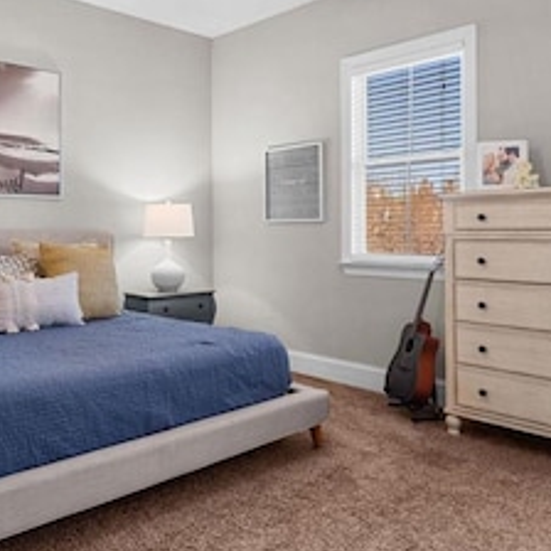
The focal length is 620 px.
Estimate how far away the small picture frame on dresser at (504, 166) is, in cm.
345.7
